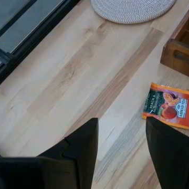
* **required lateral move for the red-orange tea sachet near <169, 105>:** right
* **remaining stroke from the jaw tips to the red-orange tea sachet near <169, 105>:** 6 in
